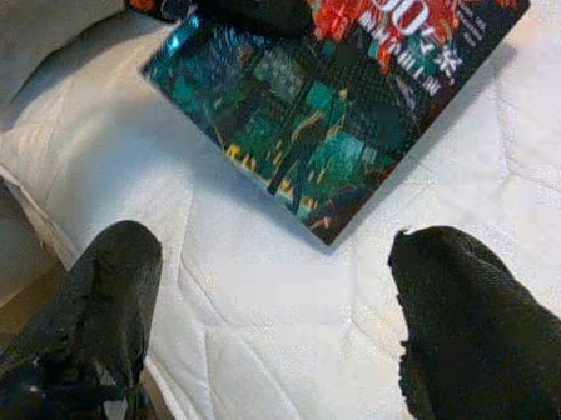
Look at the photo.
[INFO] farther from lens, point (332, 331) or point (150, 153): Point (150, 153).
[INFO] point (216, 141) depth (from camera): 26.5 cm.
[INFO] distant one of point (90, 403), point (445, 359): Point (445, 359).
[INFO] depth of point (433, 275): 8.8 cm.
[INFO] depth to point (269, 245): 28.7 cm.
